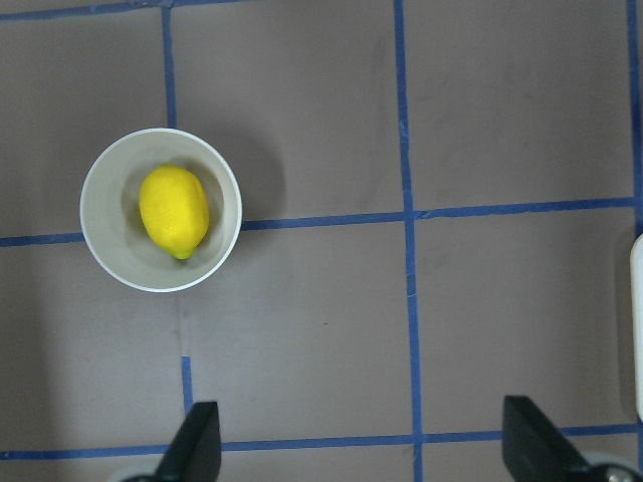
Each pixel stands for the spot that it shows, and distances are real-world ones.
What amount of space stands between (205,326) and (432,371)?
24.9cm

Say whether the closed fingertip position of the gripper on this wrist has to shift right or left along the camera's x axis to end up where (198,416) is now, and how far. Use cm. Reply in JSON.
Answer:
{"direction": "left", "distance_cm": 4.8}

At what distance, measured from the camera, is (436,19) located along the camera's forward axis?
1.571 feet

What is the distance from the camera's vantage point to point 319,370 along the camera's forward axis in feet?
1.652

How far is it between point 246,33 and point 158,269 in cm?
26.2

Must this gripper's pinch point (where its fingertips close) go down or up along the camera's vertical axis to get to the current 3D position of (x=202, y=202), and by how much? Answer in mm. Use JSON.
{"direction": "up", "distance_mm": 98}

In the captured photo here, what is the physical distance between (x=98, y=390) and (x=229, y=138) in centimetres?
31.2

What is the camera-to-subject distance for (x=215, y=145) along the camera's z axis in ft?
1.634

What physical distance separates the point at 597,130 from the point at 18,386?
0.681 metres

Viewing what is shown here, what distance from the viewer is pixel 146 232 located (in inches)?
19.43

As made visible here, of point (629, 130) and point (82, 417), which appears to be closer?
point (629, 130)

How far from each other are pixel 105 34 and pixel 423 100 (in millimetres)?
342

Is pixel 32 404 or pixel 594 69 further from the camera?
pixel 32 404

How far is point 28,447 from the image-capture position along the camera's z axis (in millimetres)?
518

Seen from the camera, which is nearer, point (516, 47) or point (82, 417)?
point (516, 47)

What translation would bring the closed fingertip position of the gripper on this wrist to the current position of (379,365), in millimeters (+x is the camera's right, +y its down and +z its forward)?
(48, 74, 341)

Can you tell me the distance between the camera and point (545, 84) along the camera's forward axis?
0.480 meters

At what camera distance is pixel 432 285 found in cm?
49.5

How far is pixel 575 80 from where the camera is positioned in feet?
1.570

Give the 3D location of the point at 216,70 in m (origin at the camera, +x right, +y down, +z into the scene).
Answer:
(-0.112, -0.181, 0.491)

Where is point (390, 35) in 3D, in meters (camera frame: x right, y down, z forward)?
(0.070, -0.214, 0.482)

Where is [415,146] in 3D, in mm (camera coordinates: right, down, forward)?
(97, -101, 487)

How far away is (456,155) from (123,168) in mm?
338

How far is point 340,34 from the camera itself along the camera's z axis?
0.483m

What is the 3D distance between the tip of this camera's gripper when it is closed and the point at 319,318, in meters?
0.342
